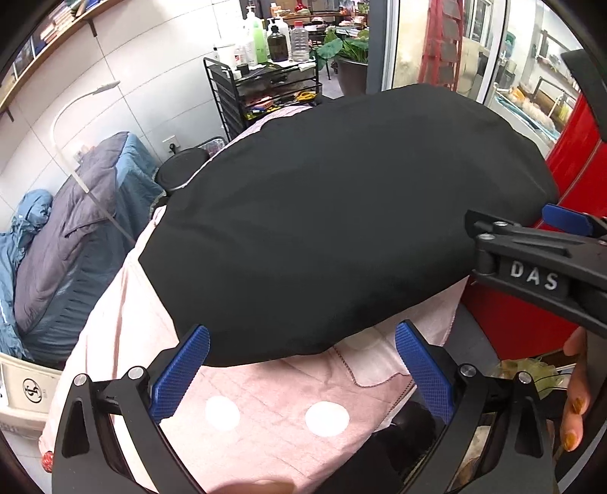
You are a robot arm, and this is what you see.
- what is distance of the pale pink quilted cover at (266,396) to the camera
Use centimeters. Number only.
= 37.5
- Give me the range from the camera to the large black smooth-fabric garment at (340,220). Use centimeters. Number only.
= 22.0
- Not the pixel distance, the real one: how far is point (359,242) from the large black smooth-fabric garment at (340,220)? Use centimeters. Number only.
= 2.9
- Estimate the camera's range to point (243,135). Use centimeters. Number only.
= 65.7
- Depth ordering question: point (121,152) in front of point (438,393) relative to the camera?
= no
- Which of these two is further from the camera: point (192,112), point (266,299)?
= point (192,112)
